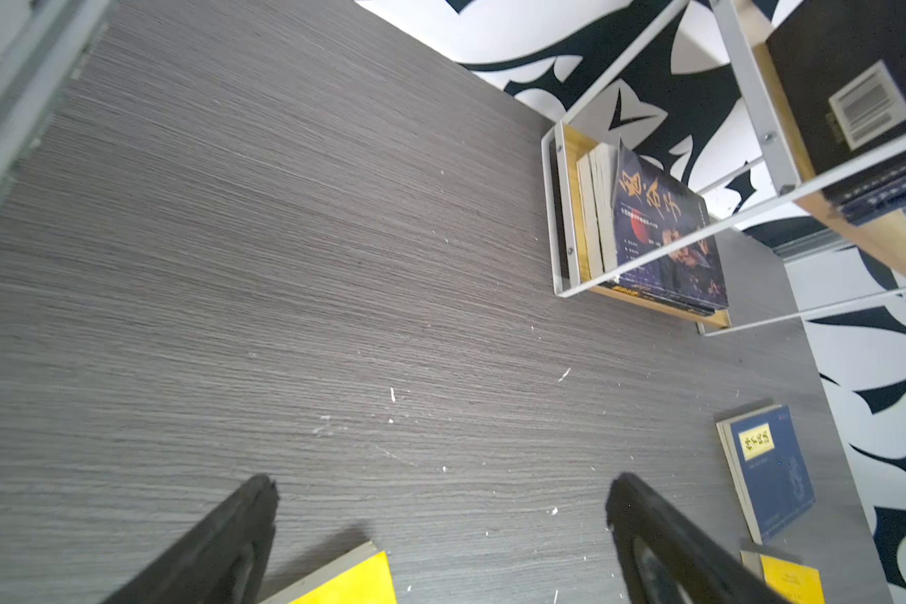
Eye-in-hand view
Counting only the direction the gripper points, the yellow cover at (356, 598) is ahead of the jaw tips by 4.7 cm.
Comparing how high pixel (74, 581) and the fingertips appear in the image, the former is lower.
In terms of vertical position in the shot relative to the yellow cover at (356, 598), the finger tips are further up.
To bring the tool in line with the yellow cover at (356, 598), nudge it left.
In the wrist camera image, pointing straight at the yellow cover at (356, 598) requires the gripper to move down.
